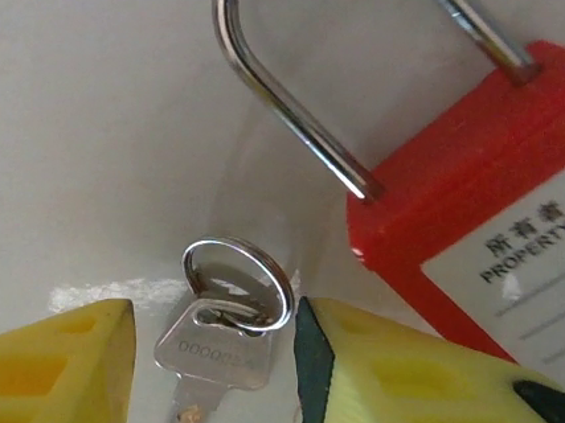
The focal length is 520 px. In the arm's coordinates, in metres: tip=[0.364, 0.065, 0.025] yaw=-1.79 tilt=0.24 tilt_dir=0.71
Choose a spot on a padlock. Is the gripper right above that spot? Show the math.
Padlock: at (496, 221)
Going straight down, the gripper lands at: (226, 297)
Gap right in the image ≈ 0.038 m
Gap up in the image ≈ 0.030 m
Image right, in the arm's axes = (cos(yaw), sin(yaw)) = (cos(-1.79), sin(-1.79)) = (-0.217, -0.976)
Image up, in the arm's axes = (-sin(yaw), cos(yaw)) = (0.976, -0.217)
Move = gap right × image right + gap up × image up = 0.038 × (-0.217, -0.976) + 0.030 × (0.976, -0.217) = (0.021, -0.044) m
Goal = tip + move = (0.364, 0.065) + (0.021, -0.044) = (0.385, 0.021) m
Length of the move = √(0.021² + (-0.044)²) = 0.049 m
Lined up (within 0.02 m)? 0.049 ≥ 0.02, so no
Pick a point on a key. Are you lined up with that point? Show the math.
Key: at (215, 357)
Going straight down, the gripper lands at: (226, 297)
Gap right in the image ≈ -0.002 m
Gap up in the image ≈ -0.015 m
Image right, in the arm's axes = (cos(yaw), sin(yaw)) = (cos(-1.79), sin(-1.79)) = (-0.217, -0.976)
Image up, in the arm's axes = (-sin(yaw), cos(yaw)) = (0.976, -0.217)
Move = gap right × image right + gap up × image up = -0.002 × (-0.217, -0.976) + (-0.015) × (0.976, -0.217) = (-0.014, 0.005) m
Goal = tip + move = (0.364, 0.065) + (-0.014, 0.005) = (0.350, 0.070) m
Length of the move = √((-0.014)² + 0.005²) = 0.015 m
Lined up (within 0.02 m)? 0.015 < 0.02, so yes
